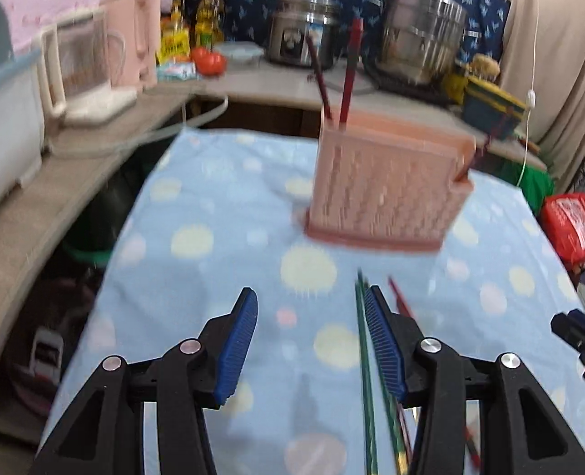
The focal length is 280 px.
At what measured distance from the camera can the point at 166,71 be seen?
0.580m

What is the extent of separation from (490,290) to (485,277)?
0.074 feet

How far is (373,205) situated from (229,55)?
68.4 cm

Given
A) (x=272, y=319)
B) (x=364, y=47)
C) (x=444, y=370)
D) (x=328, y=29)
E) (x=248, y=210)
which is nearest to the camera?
(x=444, y=370)

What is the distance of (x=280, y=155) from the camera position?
18.20 inches

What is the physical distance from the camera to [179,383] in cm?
6.5

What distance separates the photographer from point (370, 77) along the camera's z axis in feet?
2.717

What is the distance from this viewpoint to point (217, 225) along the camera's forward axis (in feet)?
1.110

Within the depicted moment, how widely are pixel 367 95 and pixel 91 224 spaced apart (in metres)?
0.769

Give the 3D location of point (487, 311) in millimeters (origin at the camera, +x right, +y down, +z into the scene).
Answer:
(233, 95, 271)

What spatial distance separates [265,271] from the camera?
0.297 metres

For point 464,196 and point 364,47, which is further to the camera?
point 364,47

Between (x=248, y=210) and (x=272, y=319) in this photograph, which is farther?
(x=248, y=210)

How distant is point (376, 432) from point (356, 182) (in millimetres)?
236

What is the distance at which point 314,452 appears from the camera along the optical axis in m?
0.174

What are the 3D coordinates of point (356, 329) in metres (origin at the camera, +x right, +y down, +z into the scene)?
(0.061, 0.090, 0.258)

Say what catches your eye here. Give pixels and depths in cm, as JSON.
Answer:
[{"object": "pink kettle", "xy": [141, 38], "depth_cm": 40.7}, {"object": "pink perforated utensil holder", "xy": [381, 188], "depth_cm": 27.1}, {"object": "blue dotted tablecloth", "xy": [219, 252], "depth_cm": 30.9}]

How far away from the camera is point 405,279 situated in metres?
0.303
